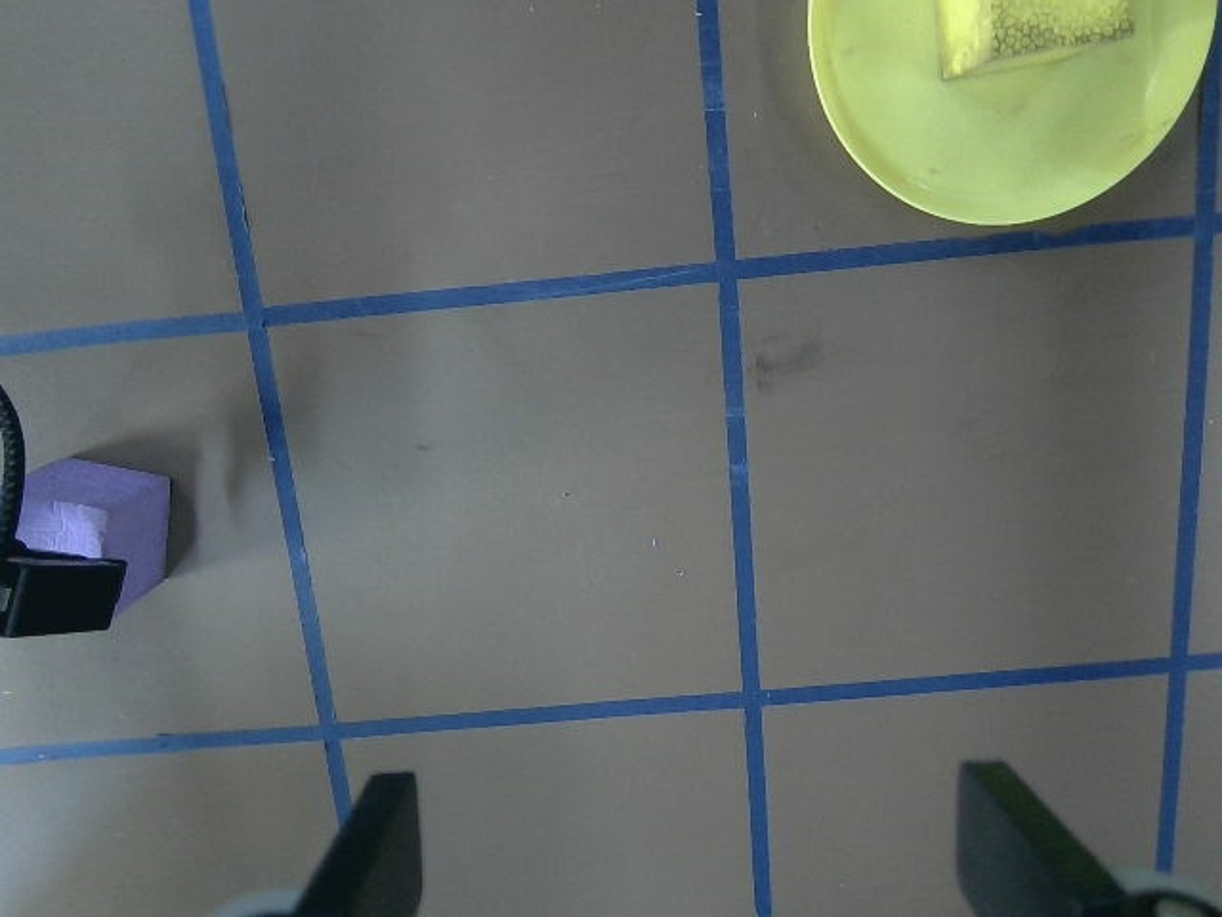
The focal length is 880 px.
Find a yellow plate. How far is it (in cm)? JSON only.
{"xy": [917, 134], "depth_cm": 42.8}
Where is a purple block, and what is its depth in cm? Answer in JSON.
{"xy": [94, 533], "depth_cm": 42.5}
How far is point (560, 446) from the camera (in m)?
0.472
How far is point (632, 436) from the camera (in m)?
0.471
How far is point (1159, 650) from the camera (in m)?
0.495
